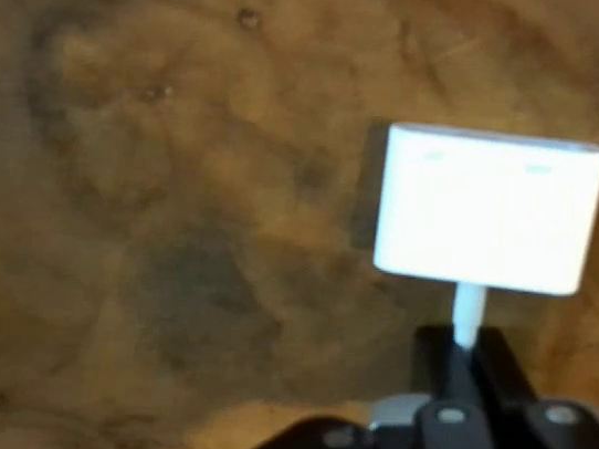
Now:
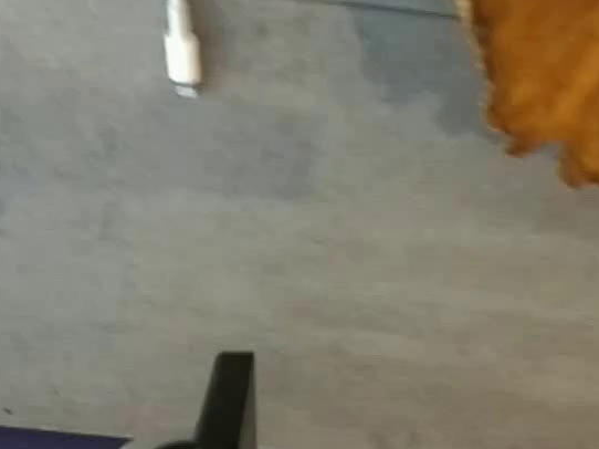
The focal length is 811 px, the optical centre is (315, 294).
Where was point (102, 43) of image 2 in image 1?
out of view
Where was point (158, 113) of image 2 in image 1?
out of view
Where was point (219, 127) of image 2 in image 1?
out of view
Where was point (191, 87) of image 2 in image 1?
out of view
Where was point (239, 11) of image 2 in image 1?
out of view
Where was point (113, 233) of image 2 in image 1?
out of view
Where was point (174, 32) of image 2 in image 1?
out of view
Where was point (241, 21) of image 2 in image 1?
out of view
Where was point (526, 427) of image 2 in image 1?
out of view
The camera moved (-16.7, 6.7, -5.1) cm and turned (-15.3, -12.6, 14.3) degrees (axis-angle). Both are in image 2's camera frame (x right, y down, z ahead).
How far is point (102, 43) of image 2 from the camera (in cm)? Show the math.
Same point in image 1: out of view, so can't triangulate
Estimated depth ≈ 25.9 cm
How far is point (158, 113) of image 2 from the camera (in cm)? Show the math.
Same point in image 1: out of view, so can't triangulate
Estimated depth ≈ 27.6 cm
